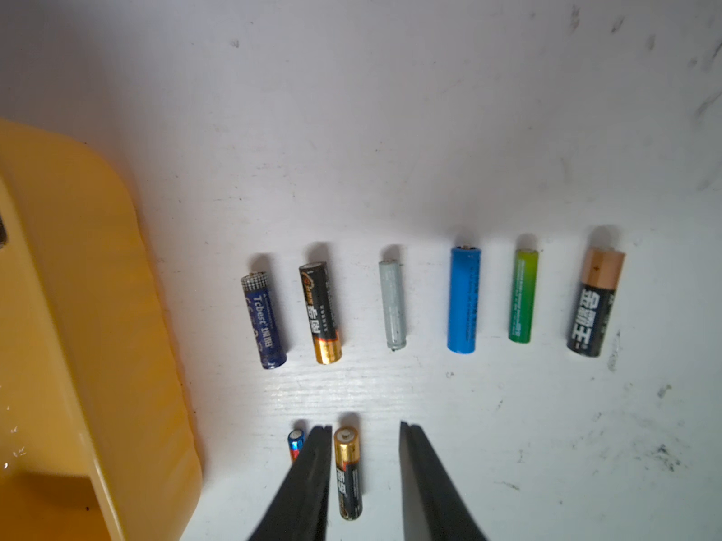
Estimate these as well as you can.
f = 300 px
Camera-to-spot at pixel column 306, row 118 range? Tell me briefly.
Somewhere near 14.5cm.

What's the range from the camera to the spot at pixel column 102, row 502? Answer in a sentence.
It's 11.8cm away.

camera to the spot at pixel column 133, row 243 distance pls
Tell me briefly.
Looks like 15.2cm.

what depth is the spot at pixel column 353, row 89 at
Tell me briefly.
Approximately 14.1cm.

